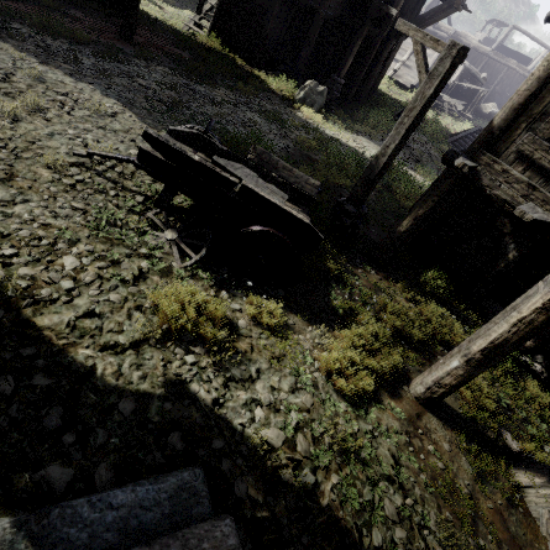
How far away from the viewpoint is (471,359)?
5.41 m

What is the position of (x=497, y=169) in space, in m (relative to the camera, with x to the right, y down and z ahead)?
(3.89, -1.87, 6.93)

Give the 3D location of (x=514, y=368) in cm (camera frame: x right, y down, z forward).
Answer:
(451, 172, 789)

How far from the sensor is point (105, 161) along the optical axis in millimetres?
6883

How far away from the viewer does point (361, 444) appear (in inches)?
184

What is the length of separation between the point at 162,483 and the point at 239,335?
2.15 metres

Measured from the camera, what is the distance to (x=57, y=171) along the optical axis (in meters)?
6.03

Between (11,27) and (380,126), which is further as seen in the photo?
(380,126)

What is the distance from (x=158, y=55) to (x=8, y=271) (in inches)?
491

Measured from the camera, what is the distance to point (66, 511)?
2.99 m

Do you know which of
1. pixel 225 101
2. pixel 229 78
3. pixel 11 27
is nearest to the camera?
pixel 11 27

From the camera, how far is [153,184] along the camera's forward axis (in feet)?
22.9

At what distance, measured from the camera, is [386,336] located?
660 cm

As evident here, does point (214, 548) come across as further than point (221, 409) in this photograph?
No

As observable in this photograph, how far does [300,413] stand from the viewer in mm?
4845

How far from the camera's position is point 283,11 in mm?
18410

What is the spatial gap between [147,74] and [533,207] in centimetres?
1098

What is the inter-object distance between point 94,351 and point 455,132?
1124 inches

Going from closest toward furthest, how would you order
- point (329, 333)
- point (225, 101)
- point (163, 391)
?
point (163, 391) → point (329, 333) → point (225, 101)

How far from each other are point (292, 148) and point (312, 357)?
8547 millimetres

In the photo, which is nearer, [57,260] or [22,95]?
[57,260]

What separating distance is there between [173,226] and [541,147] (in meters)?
6.08

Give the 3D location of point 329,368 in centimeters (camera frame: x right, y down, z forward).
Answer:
(69, 118, 530)
